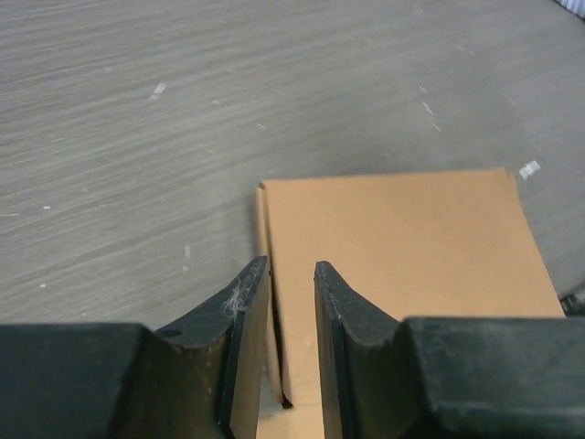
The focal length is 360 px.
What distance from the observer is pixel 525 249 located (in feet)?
1.090

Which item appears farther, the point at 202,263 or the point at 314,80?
the point at 314,80

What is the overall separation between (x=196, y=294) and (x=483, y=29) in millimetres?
491

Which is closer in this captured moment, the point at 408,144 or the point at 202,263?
the point at 202,263

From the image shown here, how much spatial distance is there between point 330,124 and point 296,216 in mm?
150

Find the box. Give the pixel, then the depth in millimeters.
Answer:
[403,237], 313 millimeters

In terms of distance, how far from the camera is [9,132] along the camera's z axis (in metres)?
0.342

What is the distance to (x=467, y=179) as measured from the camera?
0.348 metres

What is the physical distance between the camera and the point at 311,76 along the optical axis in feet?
1.348

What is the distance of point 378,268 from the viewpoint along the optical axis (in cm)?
30.0

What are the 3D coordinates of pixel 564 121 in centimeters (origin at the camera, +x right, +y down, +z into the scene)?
(35.7, -13.2, 46.5)

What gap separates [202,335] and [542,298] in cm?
34.6

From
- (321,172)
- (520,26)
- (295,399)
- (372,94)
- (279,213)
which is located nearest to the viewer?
(295,399)

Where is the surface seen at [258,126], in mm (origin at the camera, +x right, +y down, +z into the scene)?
(-38, -103, 388)

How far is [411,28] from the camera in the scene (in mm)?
448

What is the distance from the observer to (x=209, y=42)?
396mm

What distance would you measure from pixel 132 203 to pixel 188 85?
140mm

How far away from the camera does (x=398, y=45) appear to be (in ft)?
1.444
